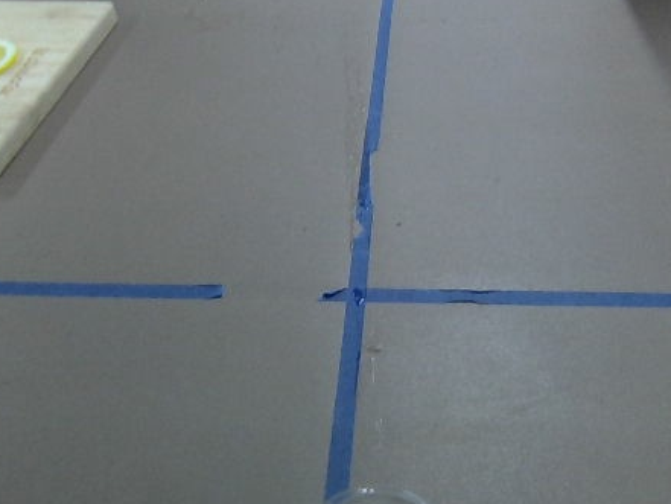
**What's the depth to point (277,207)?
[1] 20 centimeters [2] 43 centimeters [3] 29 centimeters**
2

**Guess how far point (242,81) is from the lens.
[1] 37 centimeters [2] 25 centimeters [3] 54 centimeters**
3

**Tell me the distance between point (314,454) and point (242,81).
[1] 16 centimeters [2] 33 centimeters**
2

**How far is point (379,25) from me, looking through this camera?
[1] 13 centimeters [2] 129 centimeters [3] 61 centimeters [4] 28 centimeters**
3

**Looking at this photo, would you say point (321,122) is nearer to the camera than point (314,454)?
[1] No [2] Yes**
1

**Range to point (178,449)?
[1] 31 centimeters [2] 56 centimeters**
1

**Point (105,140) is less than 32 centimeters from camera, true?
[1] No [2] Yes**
1

